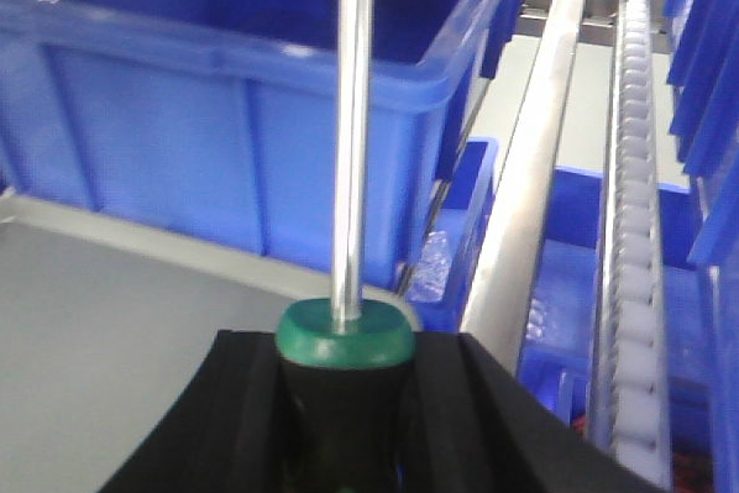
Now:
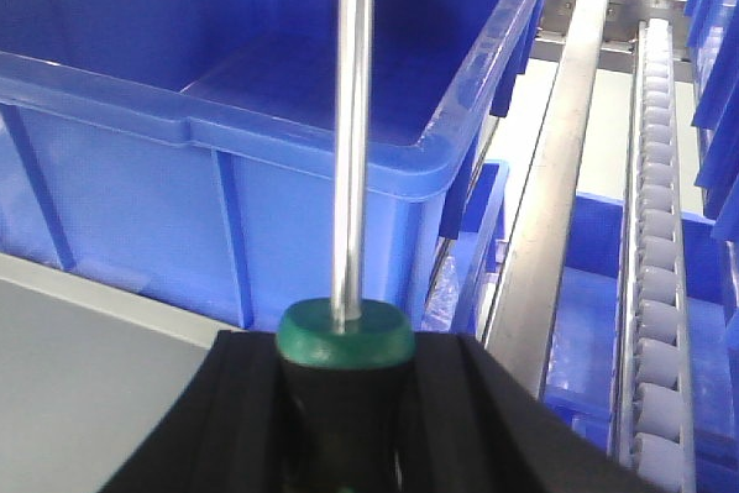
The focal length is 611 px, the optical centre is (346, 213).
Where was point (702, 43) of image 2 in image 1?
[676, 13]
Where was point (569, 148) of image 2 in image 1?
[553, 104]
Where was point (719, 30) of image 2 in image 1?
[690, 1]
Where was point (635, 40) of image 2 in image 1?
[615, 14]
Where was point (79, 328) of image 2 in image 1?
[110, 259]
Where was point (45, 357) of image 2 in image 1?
[80, 284]
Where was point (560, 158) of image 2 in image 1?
[545, 112]
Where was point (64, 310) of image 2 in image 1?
[95, 246]
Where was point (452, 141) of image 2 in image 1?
[450, 60]
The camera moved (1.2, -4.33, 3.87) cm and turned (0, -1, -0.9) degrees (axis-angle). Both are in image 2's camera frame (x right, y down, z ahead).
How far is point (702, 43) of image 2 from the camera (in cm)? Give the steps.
Match in image 1: (676, 13)
Lens distortion: small
Without the rotation = (676, 13) rotated by (0, 1, 0.9) degrees = (693, 16)
Shift in y = 16 - 43 = -27 px
Pixels from centre = 16 - 213 = -197 px
Depth = (focal length × move down - pixels from centre × move ahead) / shift = (611 × (-4.33) - (-197) × 3.87) / (-27) = (-2645.63 - (-762.39)) / (-27) = -1883.24 / (-27) = 69.7 cm
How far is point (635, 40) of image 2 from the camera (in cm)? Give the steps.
Match in image 1: (615, 14)
Lens distortion: small
Without the rotation = (615, 14) rotated by (0, 1, 0.9) degrees = (631, 17)
Shift in y = 17 - 40 = -23 px
Pixels from centre = 17 - 213 = -196 px
Depth = (focal length × move down - pixels from centre × move ahead) / shift = (611 × (-4.33) - (-196) × 3.87) / (-23) = (-2645.63 - (-758.52)) / (-23) = -1887.11 / (-23) = 82.0 cm
